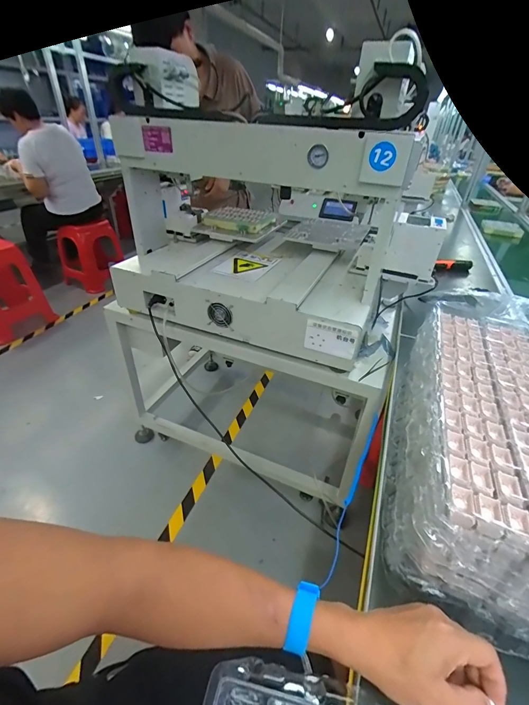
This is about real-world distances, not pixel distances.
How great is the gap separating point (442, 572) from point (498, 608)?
0.06 m

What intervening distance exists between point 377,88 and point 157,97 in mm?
536

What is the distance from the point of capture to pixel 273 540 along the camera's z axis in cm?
112.8

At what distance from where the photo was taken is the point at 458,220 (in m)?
2.22

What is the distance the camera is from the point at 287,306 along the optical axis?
78.6cm

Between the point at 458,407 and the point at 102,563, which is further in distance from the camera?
the point at 458,407

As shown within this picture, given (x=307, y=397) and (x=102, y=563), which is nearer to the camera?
(x=102, y=563)

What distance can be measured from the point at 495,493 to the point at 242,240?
96.7cm

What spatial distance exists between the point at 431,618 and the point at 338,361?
21.71 inches

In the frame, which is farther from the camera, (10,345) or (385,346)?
(10,345)

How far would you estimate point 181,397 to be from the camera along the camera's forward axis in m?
1.54

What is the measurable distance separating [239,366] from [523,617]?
155.9cm

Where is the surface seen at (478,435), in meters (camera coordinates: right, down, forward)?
(0.264, 0.102, 0.405)

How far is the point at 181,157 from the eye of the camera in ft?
2.86

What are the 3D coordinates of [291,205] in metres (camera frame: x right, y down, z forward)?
(0.171, -0.946, 2.105)

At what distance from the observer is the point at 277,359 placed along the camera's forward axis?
2.933 ft

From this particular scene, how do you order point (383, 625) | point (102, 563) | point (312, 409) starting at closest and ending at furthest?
point (102, 563) → point (383, 625) → point (312, 409)

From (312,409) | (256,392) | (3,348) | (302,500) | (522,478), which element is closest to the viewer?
(522,478)

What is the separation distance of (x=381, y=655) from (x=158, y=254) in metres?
1.09

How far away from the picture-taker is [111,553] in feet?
0.92

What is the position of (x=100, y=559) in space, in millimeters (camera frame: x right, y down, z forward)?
(-134, 168, 267)

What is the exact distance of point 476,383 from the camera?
0.49m

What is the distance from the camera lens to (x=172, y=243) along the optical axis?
1.15 metres
